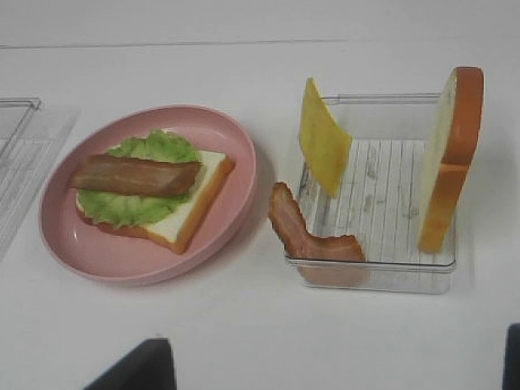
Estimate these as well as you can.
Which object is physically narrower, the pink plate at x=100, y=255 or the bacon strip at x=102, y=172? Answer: the bacon strip
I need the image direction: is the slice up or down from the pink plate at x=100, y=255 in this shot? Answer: up
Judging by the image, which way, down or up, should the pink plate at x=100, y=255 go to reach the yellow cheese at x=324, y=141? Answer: up
